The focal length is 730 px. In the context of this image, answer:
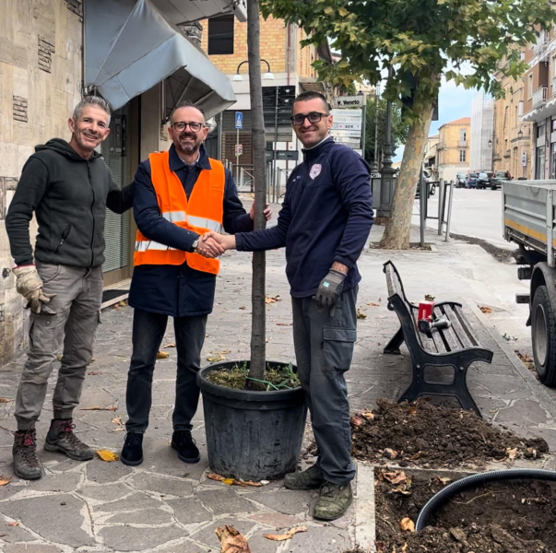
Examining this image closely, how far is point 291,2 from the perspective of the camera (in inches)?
584

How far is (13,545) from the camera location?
327 centimetres

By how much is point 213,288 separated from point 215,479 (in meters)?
1.07

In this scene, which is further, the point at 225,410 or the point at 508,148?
the point at 508,148

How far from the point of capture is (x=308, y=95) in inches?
148

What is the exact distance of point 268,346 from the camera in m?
7.34

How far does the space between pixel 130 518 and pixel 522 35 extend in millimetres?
13825

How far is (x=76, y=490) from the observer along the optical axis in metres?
3.86

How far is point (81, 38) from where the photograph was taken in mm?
7645

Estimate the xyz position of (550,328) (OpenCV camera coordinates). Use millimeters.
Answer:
(2210, 422, 5941)

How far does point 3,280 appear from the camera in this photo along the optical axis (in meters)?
6.16

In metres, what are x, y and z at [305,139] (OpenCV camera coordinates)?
(0.14, -0.69, 3.69)

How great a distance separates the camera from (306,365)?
3818 millimetres

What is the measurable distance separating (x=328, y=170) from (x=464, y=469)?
192cm

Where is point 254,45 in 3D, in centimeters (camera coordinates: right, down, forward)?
(-13, -129, 410)

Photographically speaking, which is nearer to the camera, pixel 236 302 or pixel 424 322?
pixel 424 322

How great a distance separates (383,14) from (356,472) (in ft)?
38.8

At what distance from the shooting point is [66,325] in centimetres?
429

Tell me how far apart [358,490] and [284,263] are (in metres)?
10.1

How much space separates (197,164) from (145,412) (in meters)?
1.45

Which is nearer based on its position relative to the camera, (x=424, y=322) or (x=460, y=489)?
(x=460, y=489)

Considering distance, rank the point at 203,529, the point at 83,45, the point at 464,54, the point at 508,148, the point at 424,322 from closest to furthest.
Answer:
the point at 203,529
the point at 424,322
the point at 83,45
the point at 464,54
the point at 508,148

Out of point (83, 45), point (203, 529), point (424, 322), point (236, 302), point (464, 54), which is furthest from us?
point (464, 54)
